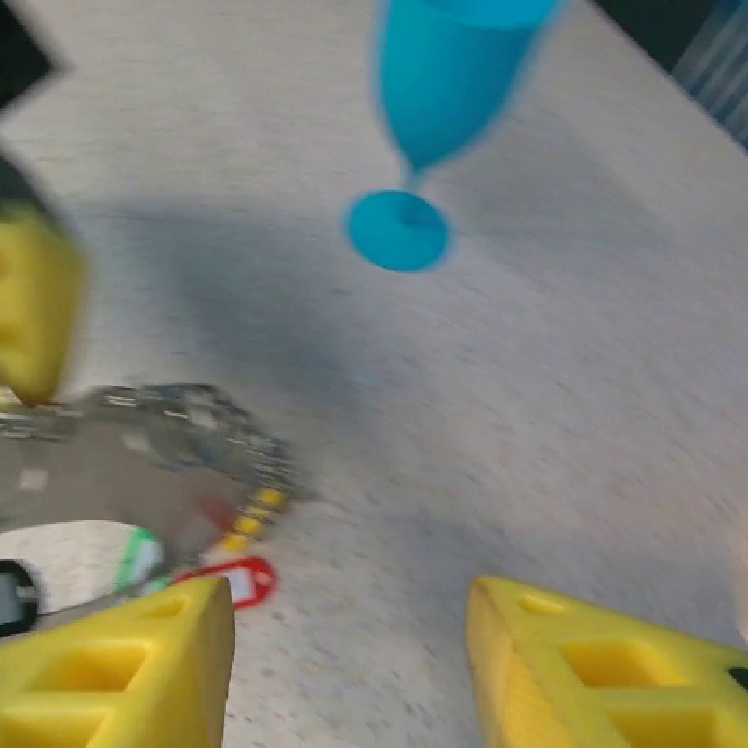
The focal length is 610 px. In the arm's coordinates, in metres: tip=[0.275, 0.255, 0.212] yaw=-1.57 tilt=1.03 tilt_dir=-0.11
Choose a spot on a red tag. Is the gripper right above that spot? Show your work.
Red tag: pixel (250, 575)
Going straight down, the gripper lands at: (273, 705)
Offset right in the picture: about -0.014 m
Offset up in the picture: about 0.055 m
Picture right, in the arm's axes = (cos(yaw), sin(yaw)) = (cos(-1.57), sin(-1.57)) = (0.001, -1.000)
Picture up, in the arm's axes = (-sin(yaw), cos(yaw)) = (1.000, 0.001)
Move = offset right * picture right + offset up * picture up = -0.014 * (0.001, -1.000) + 0.055 * (1.000, 0.001) = (0.055, 0.014) m
New position = tip + move = (0.275, 0.255) + (0.055, 0.014) = (0.330, 0.269) m
Length of the move = sqrt(0.055^2 + 0.014^2) = 0.057 m
Lined up (within 0.02 m)? 0.057 >= 0.02, so no
